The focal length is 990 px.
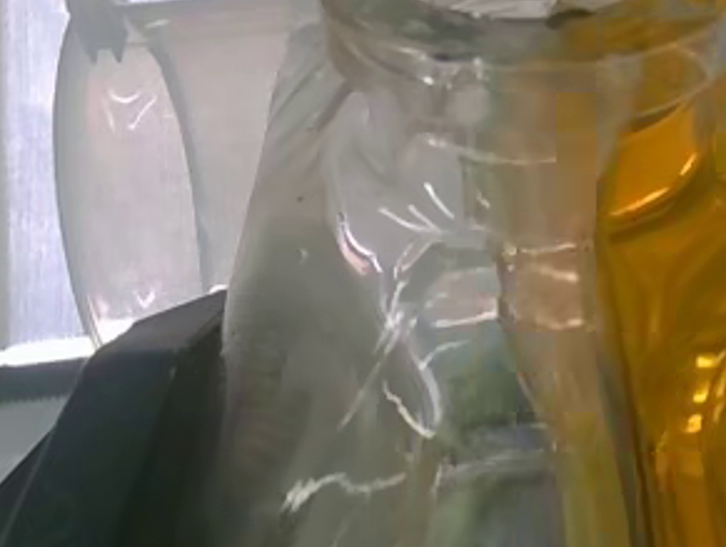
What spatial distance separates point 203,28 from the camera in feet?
1.210

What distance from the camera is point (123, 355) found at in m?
0.077

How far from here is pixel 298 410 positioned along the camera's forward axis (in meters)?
0.077

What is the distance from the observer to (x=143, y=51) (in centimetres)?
37.2

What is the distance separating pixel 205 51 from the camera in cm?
36.8

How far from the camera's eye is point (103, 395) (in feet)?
0.242

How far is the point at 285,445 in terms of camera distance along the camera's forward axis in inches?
2.96

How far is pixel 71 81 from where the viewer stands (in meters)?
0.377

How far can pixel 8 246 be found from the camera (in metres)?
0.755

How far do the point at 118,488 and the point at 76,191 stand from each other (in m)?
0.328

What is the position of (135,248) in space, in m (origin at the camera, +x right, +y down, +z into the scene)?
(-0.086, -0.010, 0.383)

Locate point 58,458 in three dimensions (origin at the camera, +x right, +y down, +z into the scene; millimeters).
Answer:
(-21, 13, 70)

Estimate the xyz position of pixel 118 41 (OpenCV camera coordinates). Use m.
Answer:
(-0.092, -0.087, 0.373)
